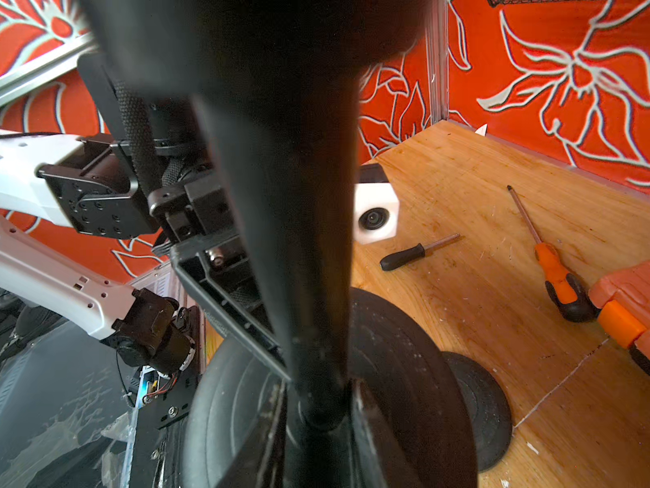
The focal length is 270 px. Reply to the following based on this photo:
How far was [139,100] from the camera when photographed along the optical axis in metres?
0.157

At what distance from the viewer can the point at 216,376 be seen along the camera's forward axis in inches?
4.77

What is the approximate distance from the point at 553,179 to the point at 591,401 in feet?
1.155

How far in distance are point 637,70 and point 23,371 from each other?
124.8 cm

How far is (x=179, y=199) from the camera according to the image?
141mm

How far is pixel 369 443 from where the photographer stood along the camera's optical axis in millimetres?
71

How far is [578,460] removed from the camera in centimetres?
26.8

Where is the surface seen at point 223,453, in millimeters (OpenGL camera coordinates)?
(-38, -72, -102)

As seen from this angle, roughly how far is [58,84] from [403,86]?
2.371ft

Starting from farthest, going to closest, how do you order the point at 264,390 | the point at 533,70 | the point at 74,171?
the point at 533,70 > the point at 74,171 > the point at 264,390

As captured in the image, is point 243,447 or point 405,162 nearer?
point 243,447

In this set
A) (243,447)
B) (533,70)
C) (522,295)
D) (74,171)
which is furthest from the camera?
(533,70)

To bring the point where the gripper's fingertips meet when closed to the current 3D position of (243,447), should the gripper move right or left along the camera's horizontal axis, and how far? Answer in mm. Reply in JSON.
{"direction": "left", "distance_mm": 18}

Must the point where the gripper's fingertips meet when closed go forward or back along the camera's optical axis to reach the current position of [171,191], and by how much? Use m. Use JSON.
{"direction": "forward", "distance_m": 0.047}

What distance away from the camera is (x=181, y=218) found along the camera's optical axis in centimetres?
14.5

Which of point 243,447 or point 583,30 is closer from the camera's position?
point 243,447

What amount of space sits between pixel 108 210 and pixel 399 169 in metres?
0.587

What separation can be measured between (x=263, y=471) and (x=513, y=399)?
351mm

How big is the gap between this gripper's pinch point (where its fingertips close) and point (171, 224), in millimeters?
110

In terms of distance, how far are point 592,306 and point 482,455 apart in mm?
203

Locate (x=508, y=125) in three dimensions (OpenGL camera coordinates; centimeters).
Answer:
(40.1, 24.2, -60.2)

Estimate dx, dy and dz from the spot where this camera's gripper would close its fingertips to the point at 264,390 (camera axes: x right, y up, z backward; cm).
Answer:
(-2.4, -0.8, -1.9)

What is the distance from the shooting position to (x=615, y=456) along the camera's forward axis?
263 millimetres

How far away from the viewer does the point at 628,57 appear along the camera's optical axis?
0.384 meters

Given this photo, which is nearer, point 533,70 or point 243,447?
point 243,447

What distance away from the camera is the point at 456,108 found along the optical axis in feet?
2.357

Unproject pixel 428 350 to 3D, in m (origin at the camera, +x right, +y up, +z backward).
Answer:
(0.045, -0.044, -0.123)
